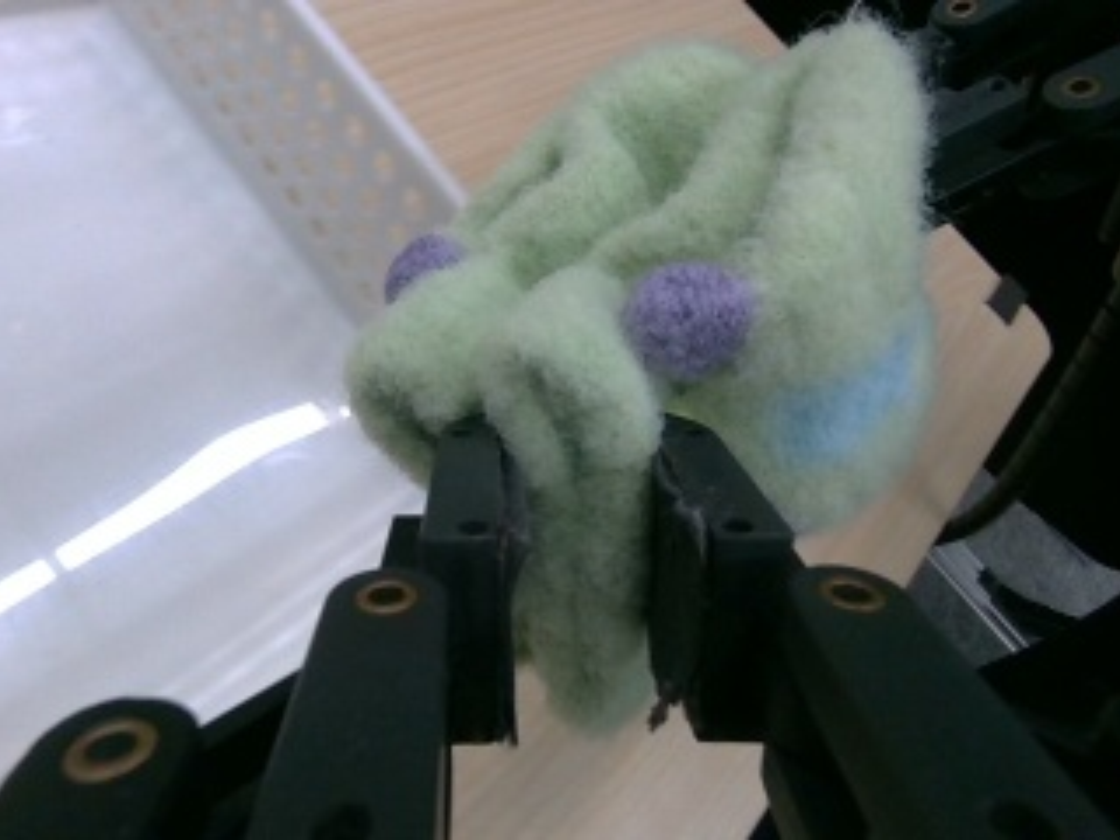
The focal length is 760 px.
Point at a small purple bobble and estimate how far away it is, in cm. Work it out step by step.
Location: (687, 309)
Endpoints: (665, 372), (712, 262)
Apparent size = sqrt((712 - 665)^2 + (372 - 262)^2) = 120 px
True size: about 1.4 cm
Distance from the camera = focal length * true size / apparent size = 760 * 1.4 / 120 = 8.9 cm
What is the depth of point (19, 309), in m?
0.236
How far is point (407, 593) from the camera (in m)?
0.065
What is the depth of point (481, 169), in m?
0.351
